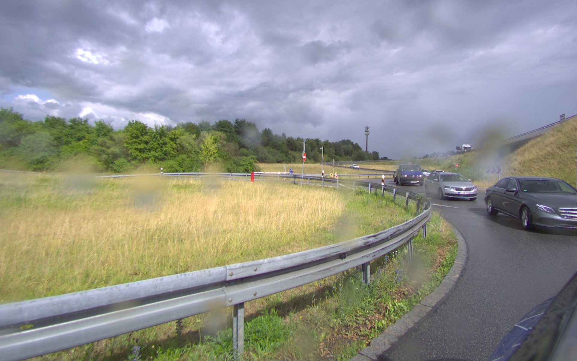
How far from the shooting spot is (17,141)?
168 feet

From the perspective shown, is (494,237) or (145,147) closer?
(494,237)

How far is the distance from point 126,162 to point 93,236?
45.8 m

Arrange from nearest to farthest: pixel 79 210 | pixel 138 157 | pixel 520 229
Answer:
pixel 520 229 → pixel 79 210 → pixel 138 157

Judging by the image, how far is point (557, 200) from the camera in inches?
312

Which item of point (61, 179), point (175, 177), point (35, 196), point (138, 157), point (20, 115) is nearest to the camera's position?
point (35, 196)

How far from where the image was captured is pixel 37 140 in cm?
4911

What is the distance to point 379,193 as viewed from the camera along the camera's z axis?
16.4 meters

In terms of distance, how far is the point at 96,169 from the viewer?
48065 mm

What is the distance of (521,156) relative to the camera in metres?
28.2

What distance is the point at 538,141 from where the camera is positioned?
30203mm

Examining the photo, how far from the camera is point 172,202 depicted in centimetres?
1769

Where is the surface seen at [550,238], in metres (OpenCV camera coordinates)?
(6.39, 1.42, 7.17)

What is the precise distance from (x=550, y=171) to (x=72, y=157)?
5869cm

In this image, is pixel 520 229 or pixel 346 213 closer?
pixel 520 229

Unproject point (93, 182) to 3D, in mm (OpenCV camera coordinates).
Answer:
(-17288, 474, 27047)

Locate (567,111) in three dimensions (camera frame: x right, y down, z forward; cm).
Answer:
(2945, -654, 3108)

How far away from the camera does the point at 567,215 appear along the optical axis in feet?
25.3

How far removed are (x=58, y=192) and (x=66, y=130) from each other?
40.4m

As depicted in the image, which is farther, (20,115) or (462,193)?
(20,115)

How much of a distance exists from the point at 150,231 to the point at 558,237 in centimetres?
1066

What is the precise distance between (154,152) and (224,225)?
150 feet

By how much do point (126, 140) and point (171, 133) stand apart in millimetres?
7134
